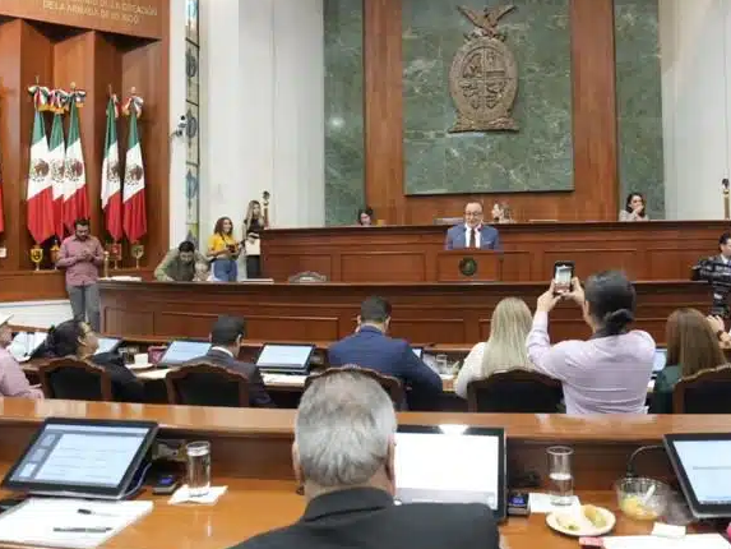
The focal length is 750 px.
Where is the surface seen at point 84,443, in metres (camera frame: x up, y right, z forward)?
(-0.46, -0.77, 2.16)

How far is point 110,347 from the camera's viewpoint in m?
5.11

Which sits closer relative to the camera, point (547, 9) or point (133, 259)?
point (133, 259)

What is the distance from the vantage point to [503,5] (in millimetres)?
10742

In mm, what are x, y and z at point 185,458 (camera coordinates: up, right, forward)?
(-519, -508, 2218)

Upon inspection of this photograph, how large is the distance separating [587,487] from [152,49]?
8.29 metres

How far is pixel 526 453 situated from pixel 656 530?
0.43 m

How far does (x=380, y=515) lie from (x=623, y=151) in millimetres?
10172

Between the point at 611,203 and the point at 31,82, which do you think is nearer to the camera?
the point at 31,82

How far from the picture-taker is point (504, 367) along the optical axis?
11.1 ft

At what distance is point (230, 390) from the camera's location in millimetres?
3594

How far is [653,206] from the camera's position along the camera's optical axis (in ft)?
33.8

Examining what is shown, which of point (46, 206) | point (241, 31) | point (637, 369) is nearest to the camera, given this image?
point (637, 369)

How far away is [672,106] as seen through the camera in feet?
33.5

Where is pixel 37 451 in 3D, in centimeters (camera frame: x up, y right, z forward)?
(-48, -90, 216)

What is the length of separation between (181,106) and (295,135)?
2289 mm

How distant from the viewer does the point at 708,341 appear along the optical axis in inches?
125

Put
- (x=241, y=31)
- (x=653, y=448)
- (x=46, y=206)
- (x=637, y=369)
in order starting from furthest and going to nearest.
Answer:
(x=241, y=31), (x=46, y=206), (x=637, y=369), (x=653, y=448)

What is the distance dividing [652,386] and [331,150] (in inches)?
323

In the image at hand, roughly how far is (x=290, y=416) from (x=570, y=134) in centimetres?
912

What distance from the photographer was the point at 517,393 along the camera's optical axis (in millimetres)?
3213

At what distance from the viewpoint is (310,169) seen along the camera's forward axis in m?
11.2
